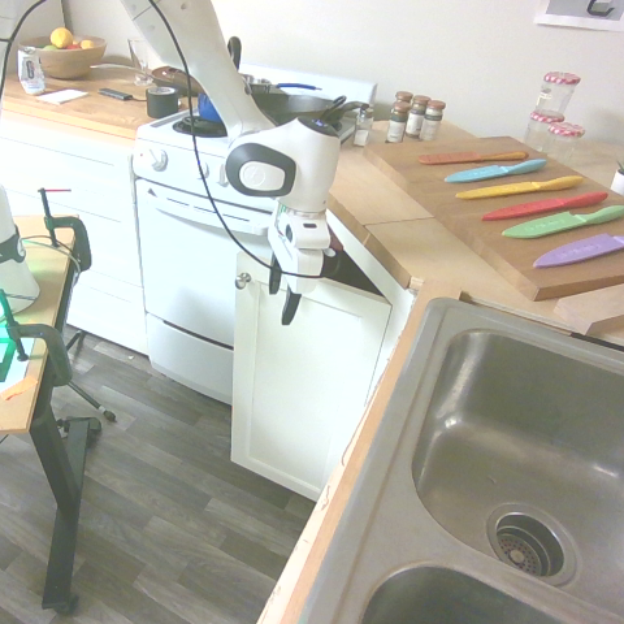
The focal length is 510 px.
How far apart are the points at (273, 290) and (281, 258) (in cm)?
11.3
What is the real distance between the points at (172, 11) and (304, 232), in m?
0.357
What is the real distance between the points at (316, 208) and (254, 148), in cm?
14.2
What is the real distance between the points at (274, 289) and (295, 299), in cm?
10.6
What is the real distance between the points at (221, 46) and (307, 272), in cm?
36.1
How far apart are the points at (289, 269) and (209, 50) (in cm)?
35.6
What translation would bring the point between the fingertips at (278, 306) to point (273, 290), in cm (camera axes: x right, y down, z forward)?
-0.9, -3.1, 2.6
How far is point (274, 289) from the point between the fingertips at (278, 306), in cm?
4.2
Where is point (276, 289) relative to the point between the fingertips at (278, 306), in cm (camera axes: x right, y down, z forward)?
-0.3, -3.4, 2.5
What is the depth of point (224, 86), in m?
0.818
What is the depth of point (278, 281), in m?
1.002
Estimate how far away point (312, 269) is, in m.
0.830
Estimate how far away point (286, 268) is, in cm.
88.5
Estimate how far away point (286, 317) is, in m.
0.945
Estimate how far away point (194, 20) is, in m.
0.666
